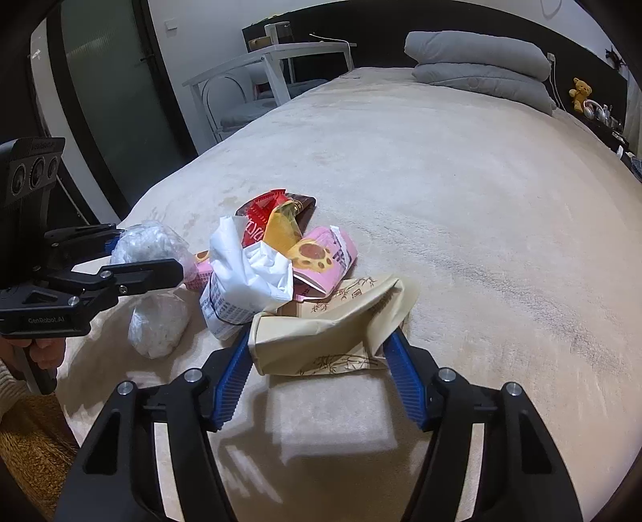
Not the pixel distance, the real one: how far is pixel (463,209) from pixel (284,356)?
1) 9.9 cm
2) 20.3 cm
2
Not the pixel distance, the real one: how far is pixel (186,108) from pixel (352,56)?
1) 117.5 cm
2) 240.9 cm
1
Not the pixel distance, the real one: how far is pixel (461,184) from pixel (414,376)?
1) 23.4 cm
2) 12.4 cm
1
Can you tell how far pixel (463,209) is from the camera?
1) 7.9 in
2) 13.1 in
1
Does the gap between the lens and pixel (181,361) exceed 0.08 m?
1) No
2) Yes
2
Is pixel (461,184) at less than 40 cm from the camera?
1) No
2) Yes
2
